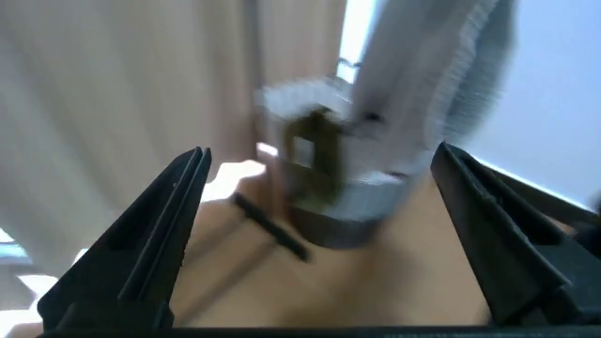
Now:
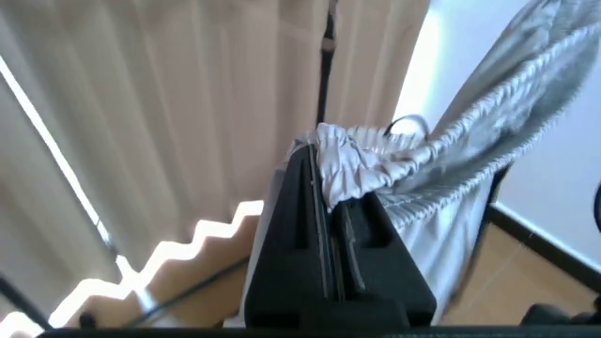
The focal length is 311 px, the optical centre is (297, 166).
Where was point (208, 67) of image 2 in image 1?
[101, 14]
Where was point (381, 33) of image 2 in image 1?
out of view
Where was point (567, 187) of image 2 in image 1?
[518, 120]
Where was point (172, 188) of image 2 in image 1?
[88, 178]
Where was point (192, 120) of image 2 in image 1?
[96, 88]
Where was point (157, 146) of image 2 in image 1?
[52, 125]
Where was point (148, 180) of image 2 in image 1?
[52, 172]
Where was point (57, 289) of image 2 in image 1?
out of view
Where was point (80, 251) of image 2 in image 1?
out of view
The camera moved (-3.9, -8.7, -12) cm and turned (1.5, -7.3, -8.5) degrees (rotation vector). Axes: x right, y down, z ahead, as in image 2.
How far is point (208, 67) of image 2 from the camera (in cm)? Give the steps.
Match in image 1: (101, 14)
Lens distortion: small
With the camera's turn undone = (101, 14) rotated by (-1.5, 7.3, 8.5) degrees = (176, 11)
Shift in y = 11 - 67 = -56 px
Pixels from centre = 11 - 166 = -155 px
Depth = (focal length * move down - pixels from centre * move ahead) / shift = (311 * (-8.7) - (-155) * (-12)) / (-56) = (-2705.7 - 1860) / (-56) = -4565.7 / (-56) = 81.5 cm
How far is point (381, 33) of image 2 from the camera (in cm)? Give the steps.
Match in image 1: out of view, so can't triangulate
Estimated depth: about 119.4 cm
